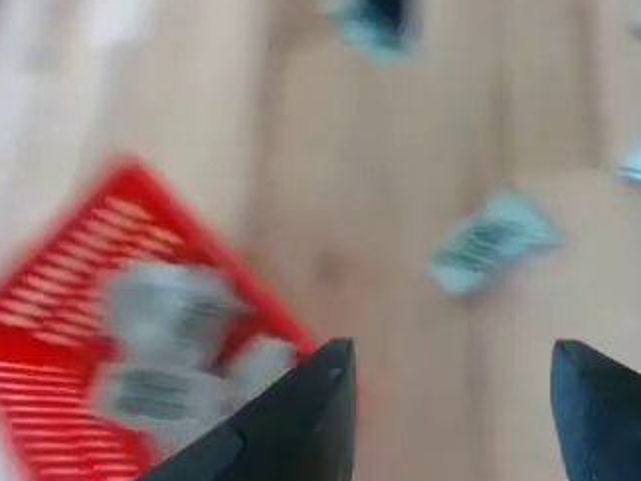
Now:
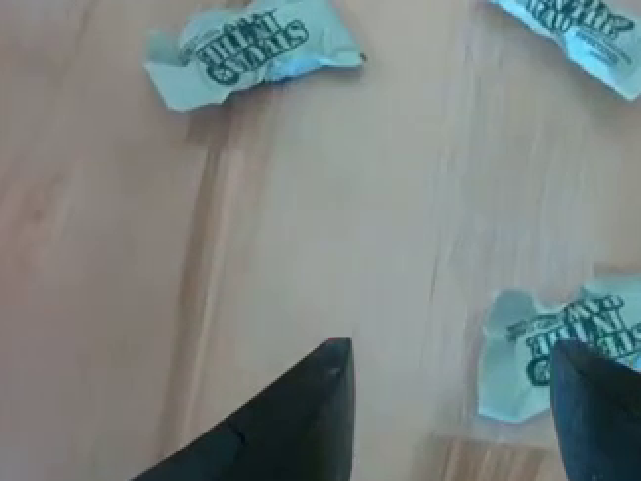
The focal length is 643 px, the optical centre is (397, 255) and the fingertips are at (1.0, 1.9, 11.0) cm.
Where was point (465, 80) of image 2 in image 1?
[628, 235]
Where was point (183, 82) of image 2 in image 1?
[453, 275]
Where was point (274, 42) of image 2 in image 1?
[500, 236]
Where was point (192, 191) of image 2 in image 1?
[472, 342]
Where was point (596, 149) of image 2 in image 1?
out of view
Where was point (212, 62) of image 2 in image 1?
[467, 258]
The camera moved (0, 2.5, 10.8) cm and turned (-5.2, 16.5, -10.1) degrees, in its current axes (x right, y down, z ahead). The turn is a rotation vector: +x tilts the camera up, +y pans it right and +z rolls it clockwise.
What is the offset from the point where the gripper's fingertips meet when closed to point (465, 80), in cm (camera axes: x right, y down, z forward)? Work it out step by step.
Match in image 1: (628, 235)
Lens distortion: small
With the camera's turn undone = (628, 235) rotated by (5.2, -16.5, 10.1) degrees = (440, 202)
Disparity in y = 202 − 80 = 122 px
Pixels from centre = 202 − 255 = -53 px
Depth = (focal length × move down − pixels from centre × move ahead) / disparity = (643 × 2.5 − (-53) × 10.8) / 122 = (1607.5 − (-572.4)) / 122 = 2179.9 / 122 = 17.9 cm
Right of the camera = (x − centre x) × depth / focal length = (465 − 397) × 17.9 / 643 = 1.9 cm
Down from the camera = (y − centre y) × depth / focal length = (80 − 255) × 17.9 / 643 = -4.9 cm
Offset = (right, down, depth) − fingertips = (1.9, -4.9, 17.9) − (1.0, 1.9, 11.0) = (0.9, -6.8, 6.9) cm
Between the fingers? no
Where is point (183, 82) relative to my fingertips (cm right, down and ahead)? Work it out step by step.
Match in image 1: (453, 275)
Lens distortion: small
With the camera's turn undone = (453, 275) rotated by (5.2, -16.5, 10.1) degrees = (267, 209)
Disparity in y = 209 − 82 = 127 px
Pixels from centre = 209 − 255 = -46 px
Depth = (focal length × move down − pixels from centre × move ahead) / disparity = (643 × 2.5 − (-46) × 10.8) / 127 = (1607.5 − (-496.8)) / 127 = 2104.3 / 127 = 16.6 cm
Right of the camera = (x − centre x) × depth / focal length = (183 − 397) × 16.6 / 643 = -5.5 cm
Down from the camera = (y − centre y) × depth / focal length = (82 − 255) × 16.6 / 643 = -4.5 cm
Offset = (right, down, depth) − fingertips = (-5.5, -4.5, 16.6) − (1.0, 1.9, 11.0) = (-6.5, -6.4, 5.6) cm
Between the fingers? no
